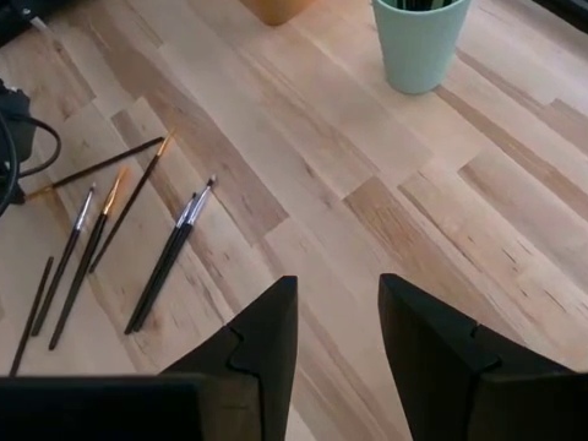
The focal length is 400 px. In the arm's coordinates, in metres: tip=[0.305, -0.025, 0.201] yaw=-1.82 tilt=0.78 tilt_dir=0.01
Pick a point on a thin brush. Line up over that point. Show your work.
Thin brush: at (96, 234)
Where the gripper would land: (388, 347)
Gap right in the picture ≈ -0.270 m
Gap up in the picture ≈ 0.108 m
Picture right, in the arm's axes = (cos(yaw), sin(yaw)) = (cos(-1.82), sin(-1.82)) = (-0.247, -0.969)
Picture up, in the arm's axes = (-sin(yaw), cos(yaw)) = (0.969, -0.247)
Move = gap right × picture right + gap up × picture up = -0.270 × (-0.247, -0.969) + 0.108 × (0.969, -0.247) = (0.171, 0.235) m
Target = tip + move = (0.305, -0.025) + (0.171, 0.235) = (0.476, 0.210) m
Length of the move = √(0.171² + 0.235²) = 0.291 m
Lined up before the move (within 0.02 m)? 0.291 ≥ 0.02, so no
